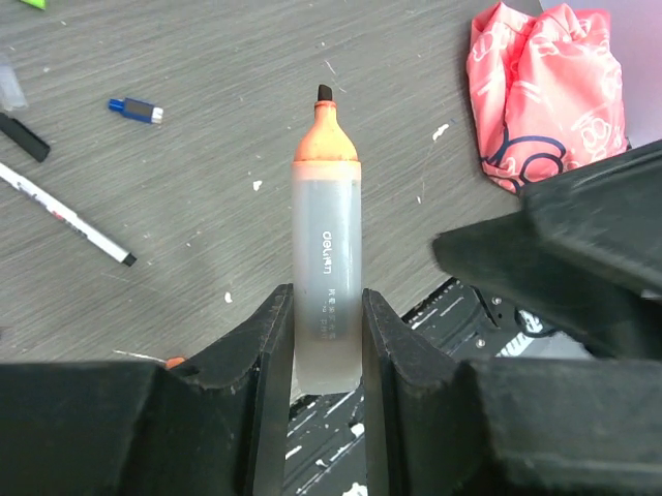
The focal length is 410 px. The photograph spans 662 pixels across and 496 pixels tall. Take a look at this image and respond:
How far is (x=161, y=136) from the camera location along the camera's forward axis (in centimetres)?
34.5

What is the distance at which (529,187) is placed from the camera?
0.312 ft

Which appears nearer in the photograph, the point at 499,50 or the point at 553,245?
the point at 553,245

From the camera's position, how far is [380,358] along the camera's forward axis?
0.084m

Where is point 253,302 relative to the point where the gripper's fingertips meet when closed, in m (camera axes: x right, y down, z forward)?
(-0.068, 0.031, 0.218)

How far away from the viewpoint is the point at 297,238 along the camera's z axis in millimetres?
132

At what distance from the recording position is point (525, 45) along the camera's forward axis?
0.473 m

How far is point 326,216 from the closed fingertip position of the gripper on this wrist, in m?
0.034

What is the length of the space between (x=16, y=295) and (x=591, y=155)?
61.7 cm

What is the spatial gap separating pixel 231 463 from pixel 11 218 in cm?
32.4

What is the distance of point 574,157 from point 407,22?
25.2cm

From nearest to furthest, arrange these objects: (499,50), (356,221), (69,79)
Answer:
(356,221) → (69,79) → (499,50)

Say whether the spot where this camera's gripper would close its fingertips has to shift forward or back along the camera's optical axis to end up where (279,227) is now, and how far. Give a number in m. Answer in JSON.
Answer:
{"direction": "forward", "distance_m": 0.234}

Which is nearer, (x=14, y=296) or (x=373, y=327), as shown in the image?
(x=373, y=327)

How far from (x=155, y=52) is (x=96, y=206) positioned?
0.144m

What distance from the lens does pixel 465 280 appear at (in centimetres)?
15.2

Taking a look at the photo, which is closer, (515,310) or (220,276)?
(220,276)

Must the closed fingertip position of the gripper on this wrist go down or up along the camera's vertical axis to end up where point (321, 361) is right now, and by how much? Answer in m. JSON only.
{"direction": "down", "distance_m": 0.020}

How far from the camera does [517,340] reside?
0.499 m

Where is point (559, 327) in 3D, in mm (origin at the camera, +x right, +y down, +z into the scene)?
(89, 30, 156)

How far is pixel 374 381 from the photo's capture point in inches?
3.41

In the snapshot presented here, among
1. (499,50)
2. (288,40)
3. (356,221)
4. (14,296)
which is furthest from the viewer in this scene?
(499,50)

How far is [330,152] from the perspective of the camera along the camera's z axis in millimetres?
128

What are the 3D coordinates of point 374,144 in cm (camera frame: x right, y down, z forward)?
(4.7, -11.4, 43.7)

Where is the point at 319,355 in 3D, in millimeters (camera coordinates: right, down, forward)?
(-4, 35, 135)

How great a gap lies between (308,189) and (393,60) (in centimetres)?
39.0

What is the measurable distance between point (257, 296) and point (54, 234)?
166 millimetres
